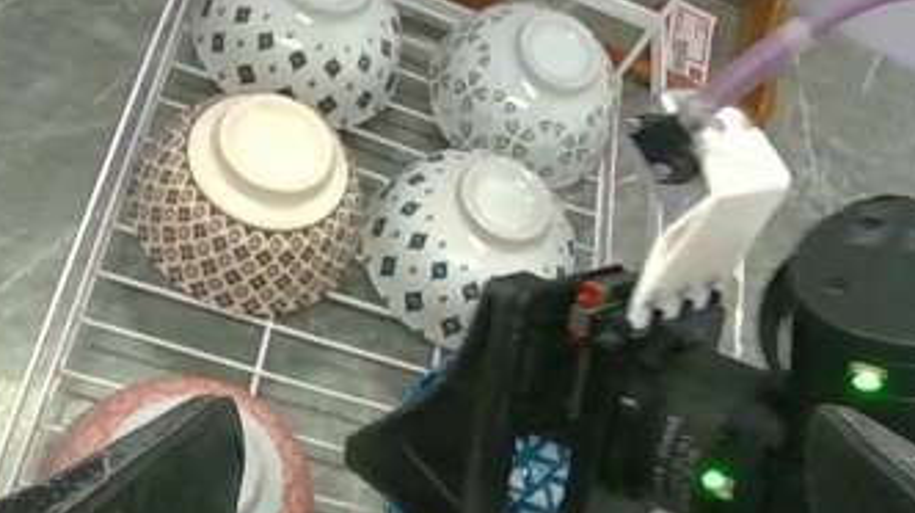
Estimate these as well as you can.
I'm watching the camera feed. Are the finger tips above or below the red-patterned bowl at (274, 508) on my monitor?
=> above
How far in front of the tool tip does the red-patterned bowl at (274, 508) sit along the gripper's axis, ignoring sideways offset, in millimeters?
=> 127mm
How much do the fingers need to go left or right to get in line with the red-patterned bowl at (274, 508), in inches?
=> 4.2in to the left
